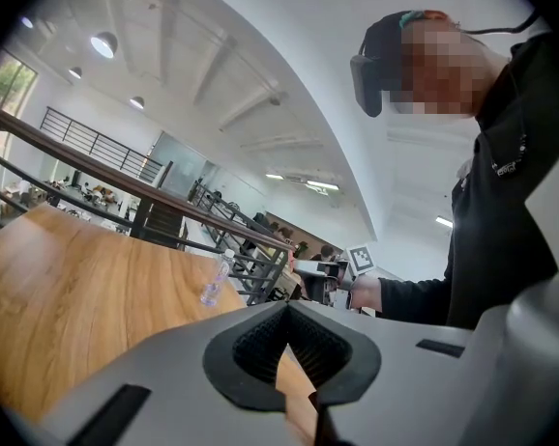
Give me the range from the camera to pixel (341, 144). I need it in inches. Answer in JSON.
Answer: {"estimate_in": 47.1}
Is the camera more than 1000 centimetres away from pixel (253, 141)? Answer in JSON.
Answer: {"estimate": false}
